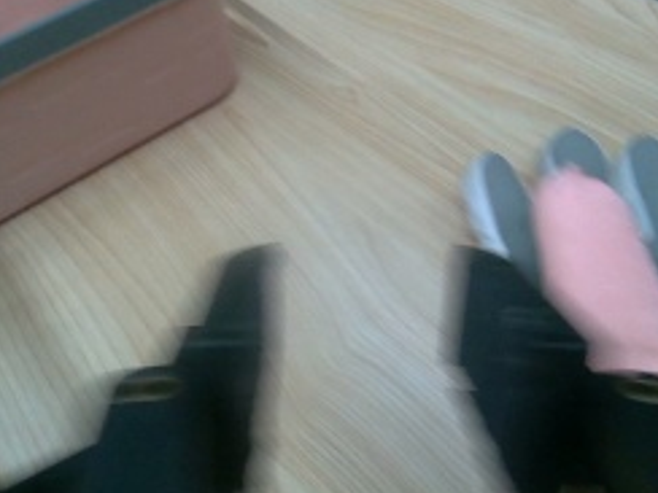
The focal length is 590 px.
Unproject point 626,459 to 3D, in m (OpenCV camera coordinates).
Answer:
(0.031, 0.022, 0.061)

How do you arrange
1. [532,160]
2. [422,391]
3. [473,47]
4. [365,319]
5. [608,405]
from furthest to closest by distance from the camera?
[473,47] → [532,160] → [365,319] → [422,391] → [608,405]

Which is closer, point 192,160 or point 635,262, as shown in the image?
point 635,262

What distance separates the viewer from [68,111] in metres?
0.28

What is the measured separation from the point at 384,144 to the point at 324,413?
0.15 m

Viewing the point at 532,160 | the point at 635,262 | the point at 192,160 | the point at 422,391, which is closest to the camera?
the point at 635,262

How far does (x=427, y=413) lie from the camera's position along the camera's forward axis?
0.22 metres

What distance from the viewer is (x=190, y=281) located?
0.27 m

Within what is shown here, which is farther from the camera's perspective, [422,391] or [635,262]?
[422,391]

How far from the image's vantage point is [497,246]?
0.23 m

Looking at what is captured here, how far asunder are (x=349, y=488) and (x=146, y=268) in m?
0.14

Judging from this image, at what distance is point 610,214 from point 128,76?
227 millimetres

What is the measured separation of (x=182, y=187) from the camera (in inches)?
11.95

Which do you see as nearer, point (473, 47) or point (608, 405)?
point (608, 405)

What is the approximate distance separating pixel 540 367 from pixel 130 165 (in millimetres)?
286

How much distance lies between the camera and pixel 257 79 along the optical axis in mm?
355

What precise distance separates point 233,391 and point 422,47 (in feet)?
1.07

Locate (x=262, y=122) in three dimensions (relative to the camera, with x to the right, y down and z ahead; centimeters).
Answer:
(-3.7, -6.9, 33.0)

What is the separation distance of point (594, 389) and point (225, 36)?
0.955 ft

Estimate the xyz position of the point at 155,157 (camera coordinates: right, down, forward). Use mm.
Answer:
(-96, -49, 320)

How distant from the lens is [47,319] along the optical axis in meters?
0.26

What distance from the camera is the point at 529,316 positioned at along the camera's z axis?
0.253ft

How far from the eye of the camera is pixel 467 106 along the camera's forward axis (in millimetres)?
323
